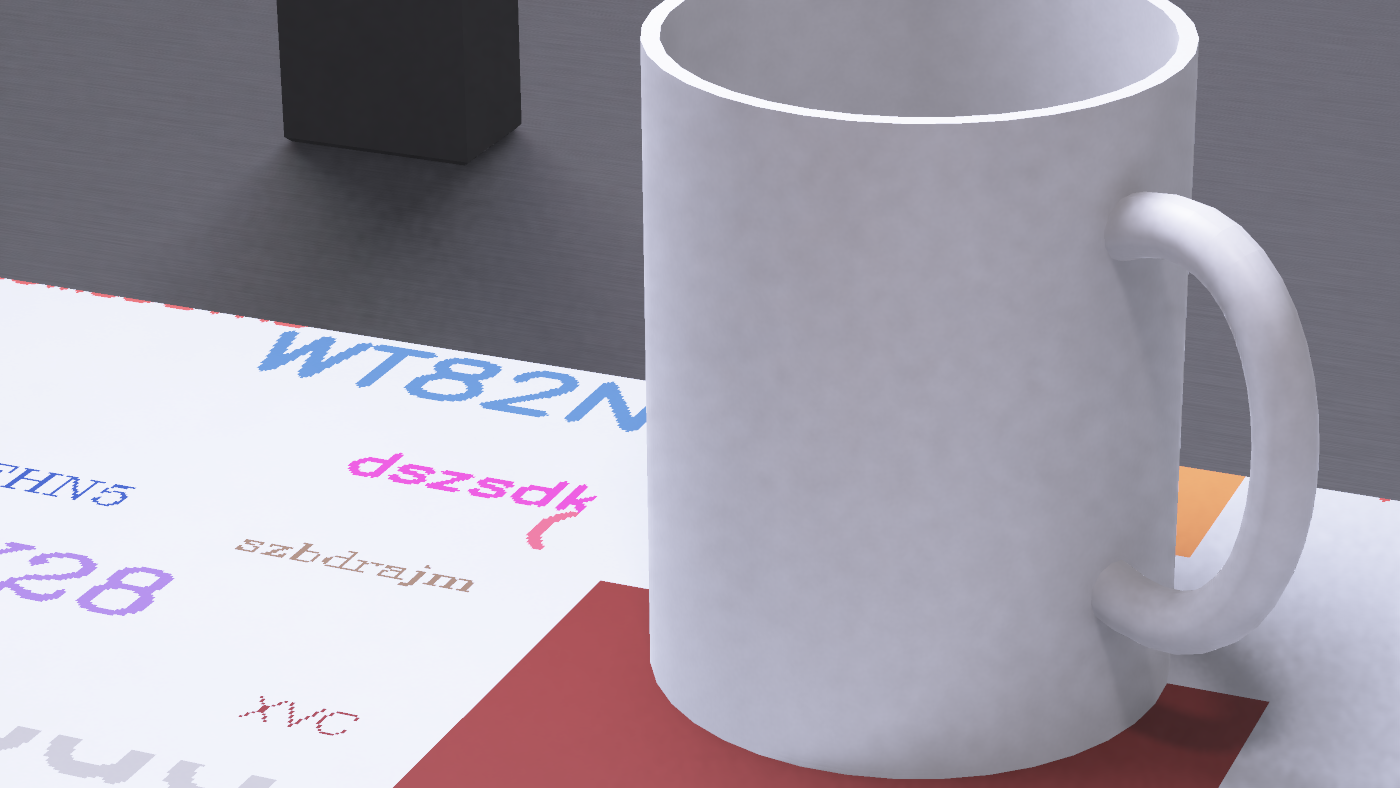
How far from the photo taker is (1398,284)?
2434 mm

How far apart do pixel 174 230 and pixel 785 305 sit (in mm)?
2013

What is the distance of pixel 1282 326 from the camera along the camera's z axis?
0.55 m

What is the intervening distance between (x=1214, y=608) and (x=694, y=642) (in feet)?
0.28

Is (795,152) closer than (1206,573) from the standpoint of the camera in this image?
Yes

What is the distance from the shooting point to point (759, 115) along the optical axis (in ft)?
1.83

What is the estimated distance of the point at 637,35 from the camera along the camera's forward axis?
2925 mm

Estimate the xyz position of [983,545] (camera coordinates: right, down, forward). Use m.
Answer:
(0.044, 0.023, 0.578)

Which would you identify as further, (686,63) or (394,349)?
(394,349)

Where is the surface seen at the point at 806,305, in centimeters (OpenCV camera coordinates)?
(1.6, -1.3, 56.5)

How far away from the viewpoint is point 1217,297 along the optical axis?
21.78 inches

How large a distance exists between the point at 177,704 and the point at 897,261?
0.15m

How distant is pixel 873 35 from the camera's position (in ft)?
2.07

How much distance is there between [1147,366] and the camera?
58.3 cm

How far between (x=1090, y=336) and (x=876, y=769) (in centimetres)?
7.8

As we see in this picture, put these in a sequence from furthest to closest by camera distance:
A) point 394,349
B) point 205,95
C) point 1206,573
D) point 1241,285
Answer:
point 205,95 → point 394,349 → point 1206,573 → point 1241,285

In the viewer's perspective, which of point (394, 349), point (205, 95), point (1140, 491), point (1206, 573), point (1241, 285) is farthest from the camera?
point (205, 95)

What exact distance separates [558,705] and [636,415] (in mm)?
118

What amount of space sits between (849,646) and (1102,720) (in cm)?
4.6

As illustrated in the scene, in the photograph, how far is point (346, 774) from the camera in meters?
0.60

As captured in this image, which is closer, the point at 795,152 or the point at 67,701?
the point at 795,152

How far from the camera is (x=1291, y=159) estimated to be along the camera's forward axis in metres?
2.65

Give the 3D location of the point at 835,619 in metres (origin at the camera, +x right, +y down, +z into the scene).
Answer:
(0.021, 0.035, 0.584)
